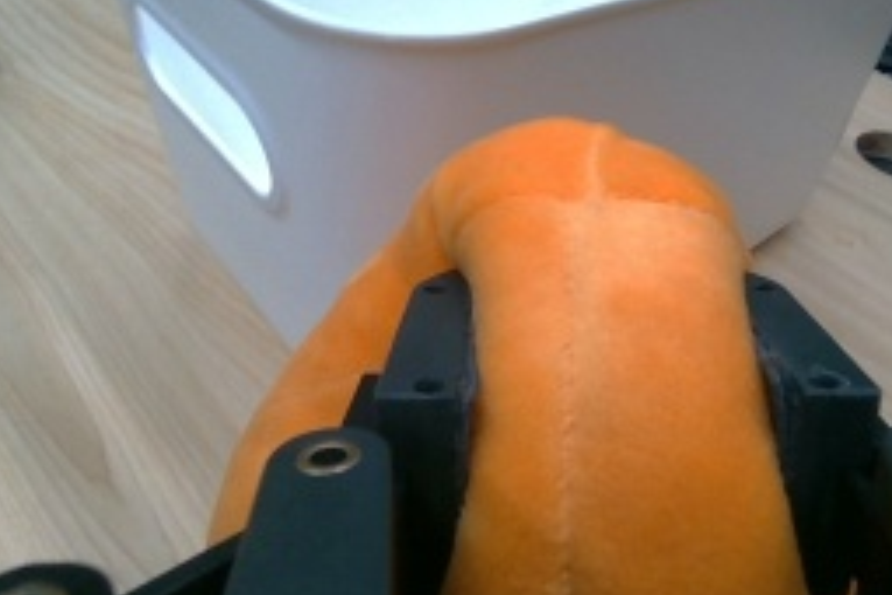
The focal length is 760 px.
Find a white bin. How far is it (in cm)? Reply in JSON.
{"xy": [390, 1], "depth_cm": 33.0}
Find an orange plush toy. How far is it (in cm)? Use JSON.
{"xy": [627, 579], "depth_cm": 6.8}
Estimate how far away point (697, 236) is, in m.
0.095
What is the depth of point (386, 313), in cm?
12.7
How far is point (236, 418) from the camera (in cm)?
25.0
